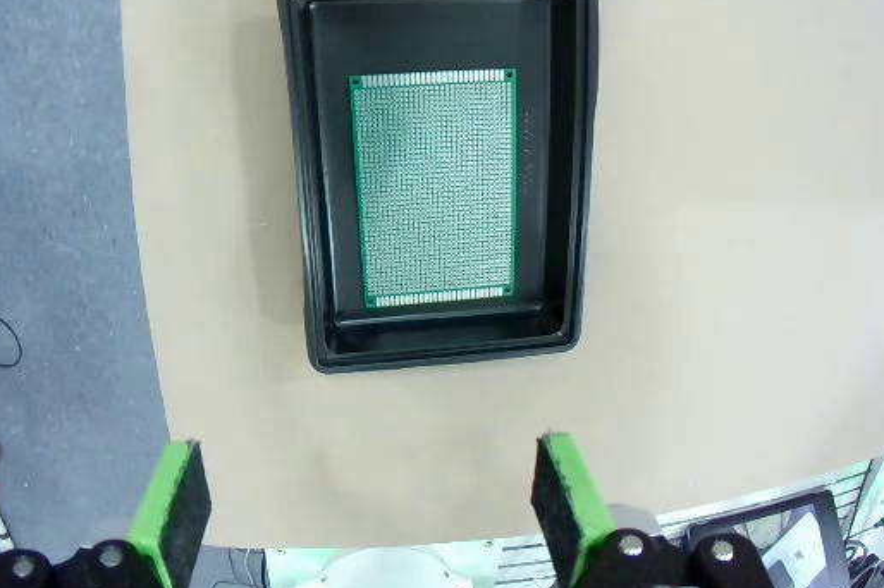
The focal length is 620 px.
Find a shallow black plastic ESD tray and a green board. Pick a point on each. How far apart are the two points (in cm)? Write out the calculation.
Shallow black plastic ESD tray: pixel (356, 19), depth: about 26.7 cm
Green board: pixel (432, 131), depth: about 29.0 cm
Difference across the image: about 6.0 cm
Depth difference = 29.0 - 26.7 = 2.3 cm
Distance = sqrt(difference across the image^2 + depth difference^2) = sqrt(6.0^2 + 2.3^2) = 6.4 cm
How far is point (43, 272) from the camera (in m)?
1.223
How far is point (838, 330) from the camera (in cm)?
35.8
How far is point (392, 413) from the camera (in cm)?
35.3
